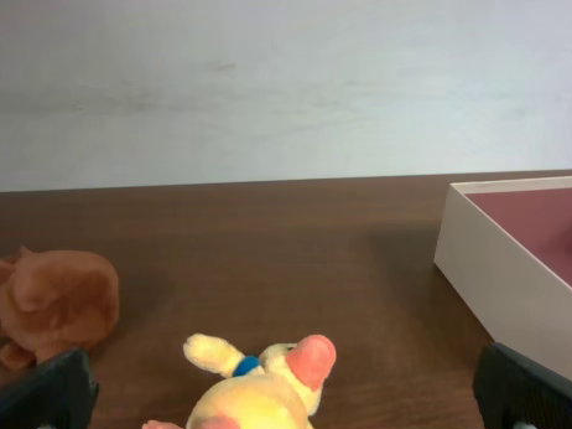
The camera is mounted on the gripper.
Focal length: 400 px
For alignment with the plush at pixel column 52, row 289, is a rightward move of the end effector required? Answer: No
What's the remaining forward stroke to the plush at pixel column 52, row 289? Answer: About 0.168m
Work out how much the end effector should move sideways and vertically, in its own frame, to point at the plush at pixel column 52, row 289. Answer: Left by 0.171m; down by 0.098m
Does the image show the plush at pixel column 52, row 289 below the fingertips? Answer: No
